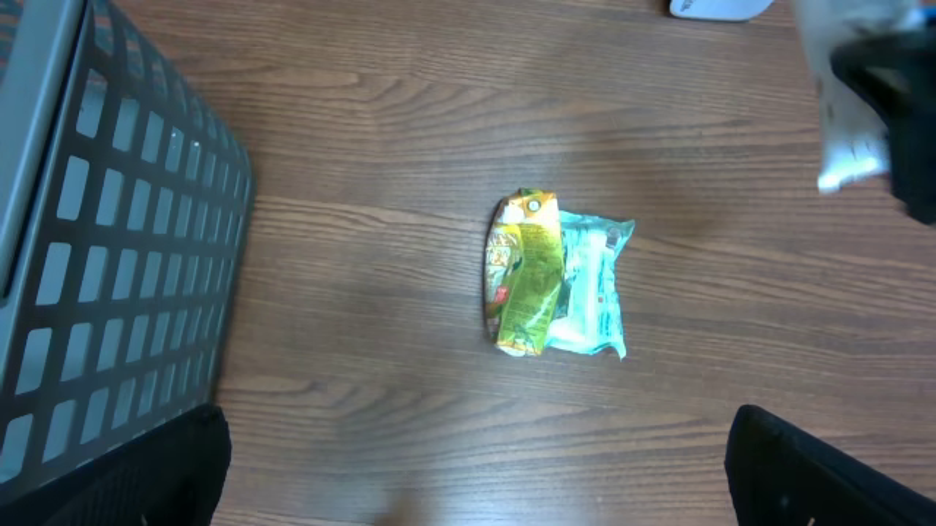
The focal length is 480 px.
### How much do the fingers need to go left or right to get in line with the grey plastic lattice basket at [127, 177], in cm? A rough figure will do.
17 centimetres left

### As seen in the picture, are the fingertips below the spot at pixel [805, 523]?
no

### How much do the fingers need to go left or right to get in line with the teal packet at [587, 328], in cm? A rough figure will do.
10 centimetres right

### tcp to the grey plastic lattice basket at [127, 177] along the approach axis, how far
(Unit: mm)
154 millimetres

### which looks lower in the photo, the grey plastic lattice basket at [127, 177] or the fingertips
the fingertips

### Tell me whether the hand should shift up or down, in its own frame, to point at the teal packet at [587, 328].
down

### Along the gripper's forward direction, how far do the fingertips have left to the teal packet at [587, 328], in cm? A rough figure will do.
27 centimetres

